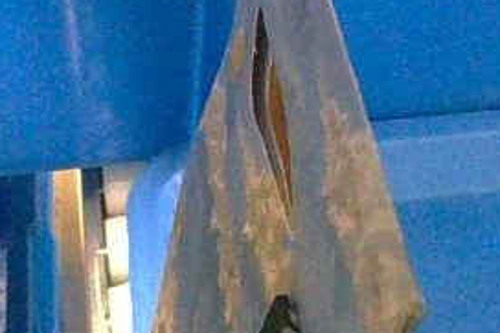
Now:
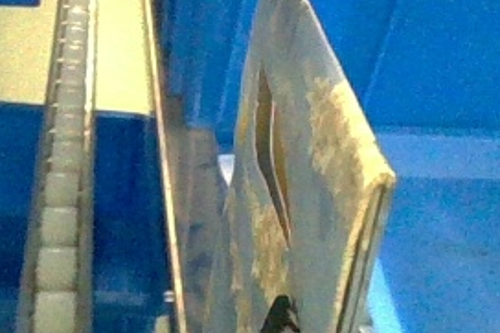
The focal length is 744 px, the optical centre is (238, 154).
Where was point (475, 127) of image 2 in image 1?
[401, 116]
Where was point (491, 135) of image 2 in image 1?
[428, 127]
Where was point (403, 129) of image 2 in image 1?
hidden
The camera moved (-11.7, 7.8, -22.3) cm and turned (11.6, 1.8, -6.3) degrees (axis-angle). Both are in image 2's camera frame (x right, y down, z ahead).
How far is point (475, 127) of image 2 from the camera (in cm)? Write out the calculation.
Same point in image 1: (401, 116)
Lens distortion: small
Corrected for the turn = (401, 116) rotated by (-11.6, -1.8, 6.3) degrees = (373, 284)
Shift in y = 284 − 127 = 157 px
Pixels from centre = 284 − 154 = 130 px
Depth = (focal length × move down − pixels from centre × move ahead) / shift = (744 × 7.8 − 130 × (-22.3)) / 157 = (5803.2 − (-2899)) / 157 = 8702.2 / 157 = 55.4 cm
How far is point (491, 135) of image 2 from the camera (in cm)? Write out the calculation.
Same point in image 1: (428, 127)
Lens distortion: small
Corrected for the turn = (428, 127) rotated by (-11.6, -1.8, 6.3) degrees = (400, 298)
Shift in y = 298 − 135 = 163 px
Pixels from centre = 298 − 154 = 144 px
Depth = (focal length × move down − pixels from centre × move ahead) / shift = (744 × 7.8 − 144 × (-22.3)) / 163 = (5803.2 − (-3211.2)) / 163 = 9014.4 / 163 = 55.3 cm
